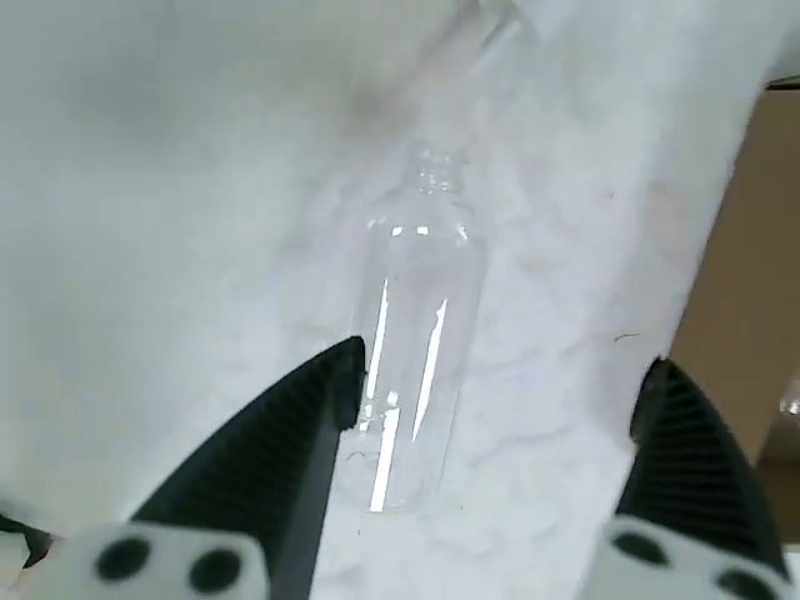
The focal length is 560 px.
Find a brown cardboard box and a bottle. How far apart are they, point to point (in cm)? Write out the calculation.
Brown cardboard box: at (738, 338), depth ≈ 20.6 cm
Bottle: at (418, 300), depth ≈ 20.6 cm
Gap in the image plane ≈ 11.7 cm
Depth gap = 20.6 − 20.6 = 0.0 cm
Total distance = √(gap in the image plane² + depth gap²) = √(11.7² + 0.0²) = 11.7 cm
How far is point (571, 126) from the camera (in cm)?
20.0
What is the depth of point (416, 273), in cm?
20.4
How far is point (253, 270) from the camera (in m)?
0.19
